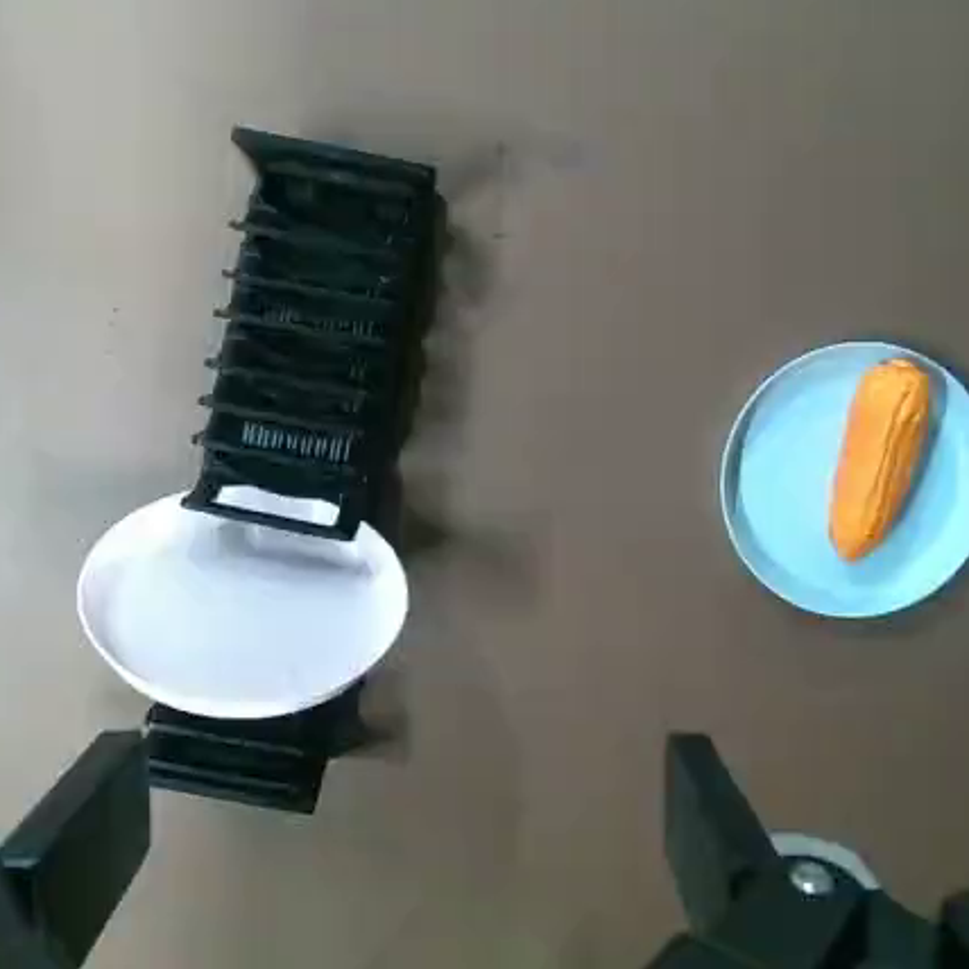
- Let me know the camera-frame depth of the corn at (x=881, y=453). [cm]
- 55.4 cm or so.
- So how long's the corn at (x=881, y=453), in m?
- That's around 0.132 m.
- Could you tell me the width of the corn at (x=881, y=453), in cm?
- Best guess: 5.1 cm.
